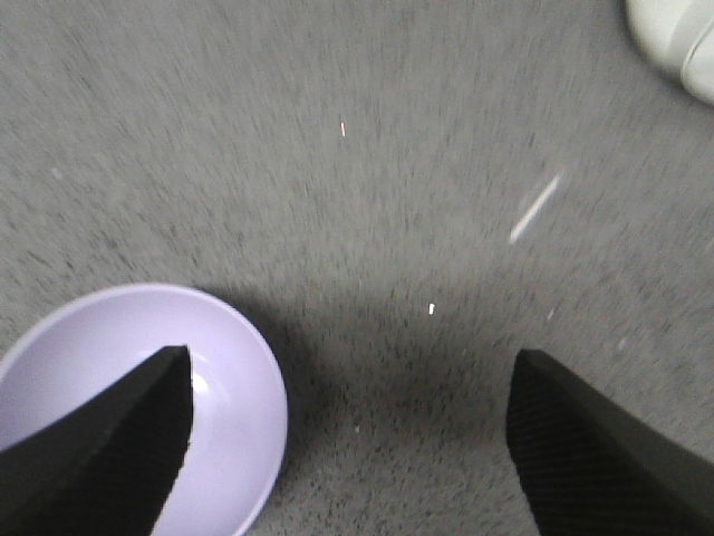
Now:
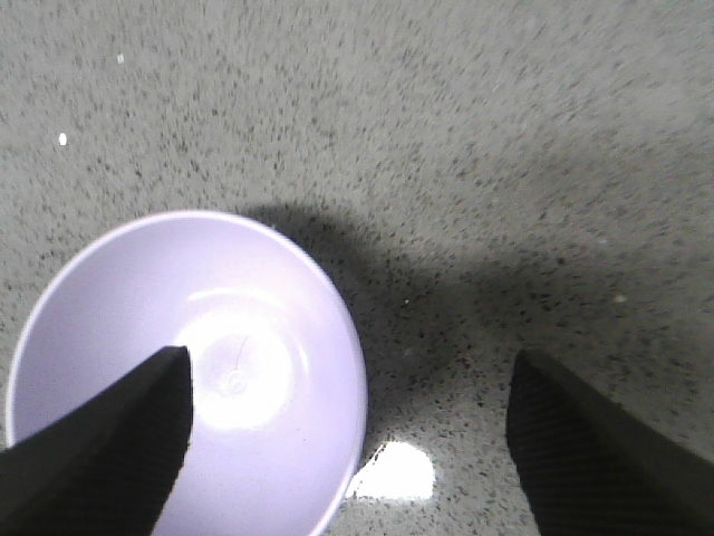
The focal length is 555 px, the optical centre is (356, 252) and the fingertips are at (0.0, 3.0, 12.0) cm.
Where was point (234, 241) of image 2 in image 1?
[173, 309]
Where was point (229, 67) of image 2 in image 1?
[155, 184]
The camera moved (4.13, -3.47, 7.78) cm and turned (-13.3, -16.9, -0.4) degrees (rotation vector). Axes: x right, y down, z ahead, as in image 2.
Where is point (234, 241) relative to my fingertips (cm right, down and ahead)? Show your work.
Match in image 1: (173, 309)
Lens distortion: small
Corrected for the turn = (173, 309) rotated by (13.3, 16.9, 0.4) degrees = (343, 178)
Shift in x = 343 - 234 = 109 px
Pixels from centre = 343 - 356 = -13 px
Depth = (focal length × move right - pixels from centre × move ahead) / shift = (555 × 4.13 - (-13) × 7.78) / 109 = (2292.15 - (-101.14)) / 109 = 2393.29 / 109 = 22.0 cm
Right of the camera = (x - centre x) × depth / focal length = (234 - 356) × 22.0 / 555 = -4.8 cm
Down from the camera = (y - centre y) × depth / focal length = (241 - 252) × 22.0 / 555 = -0.4 cm
Offset = (right, down, depth) - fingertips = (-4.8, -0.4, 22.0) - (0.0, 3.0, 12.0) = (-4.8, -3.4, 10.0) cm
Would the fingertips close on that exact spot? no
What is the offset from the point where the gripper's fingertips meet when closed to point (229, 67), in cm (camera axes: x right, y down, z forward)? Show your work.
Match in image 1: (155, 184)
Lens distortion: small
Corrected for the turn = (155, 184) rotated by (13.3, 16.9, 0.4) degrees = (322, 54)
Shift in x = 322 - 229 = 93 px
Pixels from centre = 322 - 356 = -34 px
Depth = (focal length × move right - pixels from centre × move ahead) / shift = (555 × 4.13 - (-34) × 7.78) / 93 = (2292.15 - (-264.52)) / 93 = 2556.67 / 93 = 27.5 cm
Right of the camera = (x - centre x) × depth / focal length = (229 - 356) × 27.5 / 555 = -6.3 cm
Down from the camera = (y - centre y) × depth / focal length = (67 - 252) × 27.5 / 555 = -9.2 cm
Offset = (right, down, depth) - fingertips = (-6.3, -9.2, 27.5) - (0.0, 3.0, 12.0) = (-6.3, -12.2, 15.5) cm
Would the fingertips close on that exact spot? no
